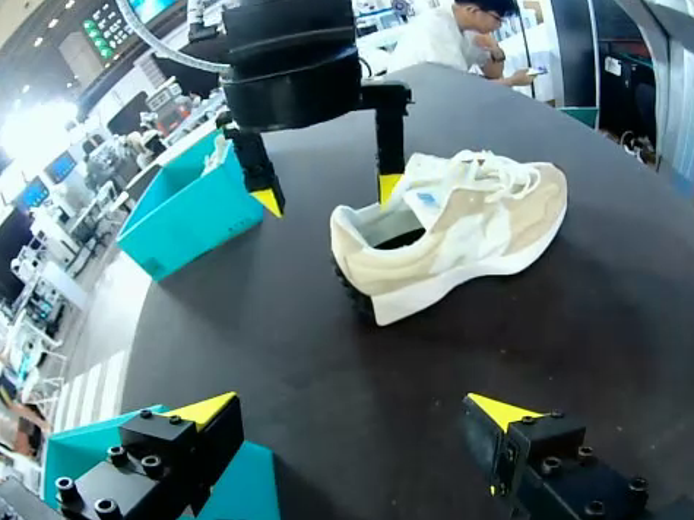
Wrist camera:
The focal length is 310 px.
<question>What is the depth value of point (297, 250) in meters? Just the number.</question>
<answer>0.465</answer>
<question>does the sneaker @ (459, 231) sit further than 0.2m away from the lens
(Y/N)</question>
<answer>Y</answer>
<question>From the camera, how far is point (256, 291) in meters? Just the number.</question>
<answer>0.439</answer>
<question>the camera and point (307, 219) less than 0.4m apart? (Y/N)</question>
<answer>N</answer>
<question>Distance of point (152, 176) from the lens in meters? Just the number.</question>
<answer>1.801</answer>
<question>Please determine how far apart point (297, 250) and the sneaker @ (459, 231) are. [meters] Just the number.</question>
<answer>0.270</answer>
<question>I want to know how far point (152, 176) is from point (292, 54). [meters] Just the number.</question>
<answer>2.208</answer>
